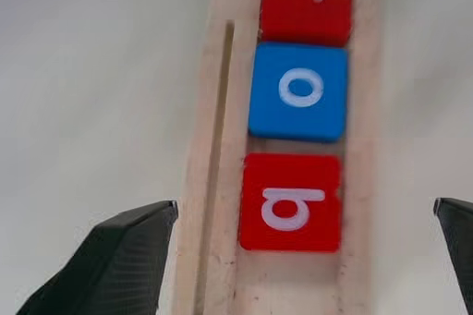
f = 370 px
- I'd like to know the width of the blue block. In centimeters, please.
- The blue block: about 3.3 cm.
